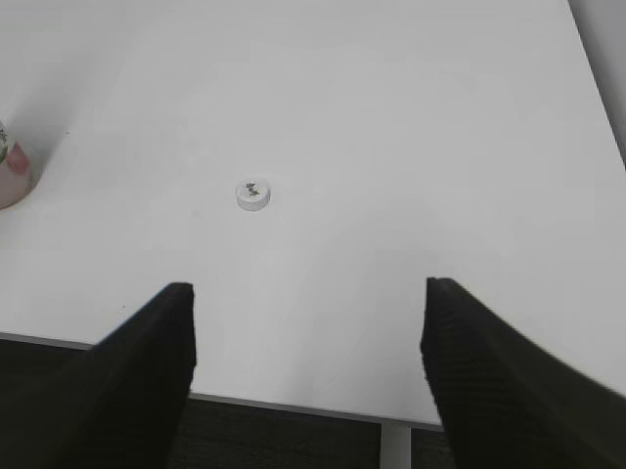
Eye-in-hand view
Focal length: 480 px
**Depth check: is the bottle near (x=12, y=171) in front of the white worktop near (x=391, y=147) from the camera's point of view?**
yes

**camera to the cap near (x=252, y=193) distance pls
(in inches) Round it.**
17 inches

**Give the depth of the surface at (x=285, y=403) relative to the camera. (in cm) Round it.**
34 centimeters

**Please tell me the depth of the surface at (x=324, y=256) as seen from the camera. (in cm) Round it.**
41 centimeters

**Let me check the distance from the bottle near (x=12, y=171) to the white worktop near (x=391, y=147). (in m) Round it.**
0.34 meters

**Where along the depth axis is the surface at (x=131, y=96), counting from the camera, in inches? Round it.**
20 inches

